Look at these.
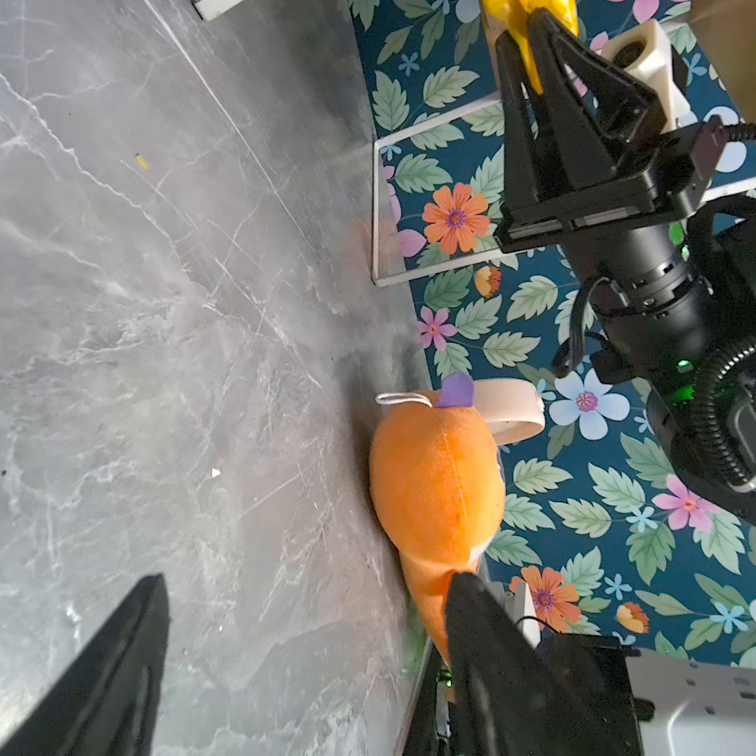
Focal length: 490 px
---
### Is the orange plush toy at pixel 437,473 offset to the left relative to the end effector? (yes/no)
no

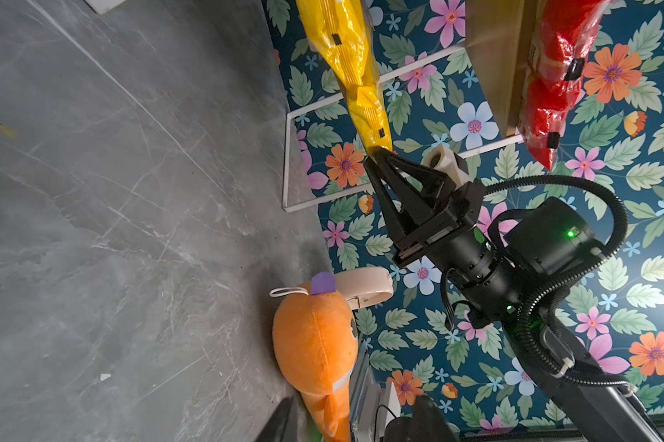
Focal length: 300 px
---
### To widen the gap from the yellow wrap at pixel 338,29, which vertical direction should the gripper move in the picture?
down

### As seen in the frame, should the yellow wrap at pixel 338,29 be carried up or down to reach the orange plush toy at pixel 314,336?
down

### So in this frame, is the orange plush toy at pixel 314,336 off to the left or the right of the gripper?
left

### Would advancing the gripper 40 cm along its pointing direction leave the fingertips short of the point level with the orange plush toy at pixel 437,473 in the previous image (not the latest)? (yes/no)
no

